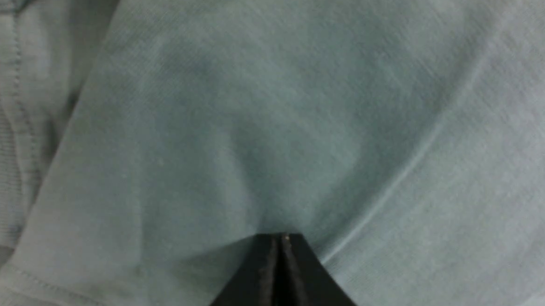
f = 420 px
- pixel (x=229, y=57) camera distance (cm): 10
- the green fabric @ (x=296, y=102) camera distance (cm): 10
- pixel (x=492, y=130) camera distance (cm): 10
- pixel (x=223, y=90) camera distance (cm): 10
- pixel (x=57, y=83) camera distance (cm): 10
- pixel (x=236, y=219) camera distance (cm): 11
